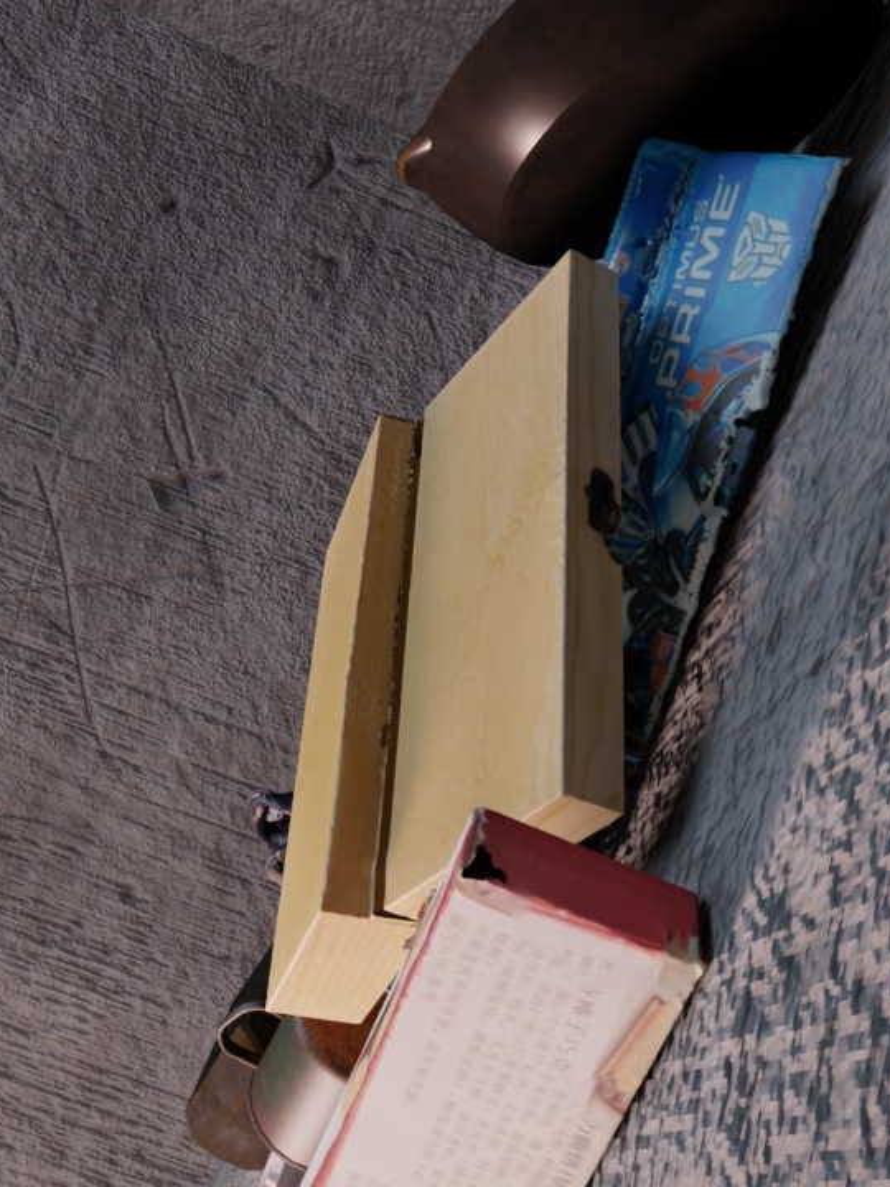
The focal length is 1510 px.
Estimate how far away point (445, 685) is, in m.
0.60
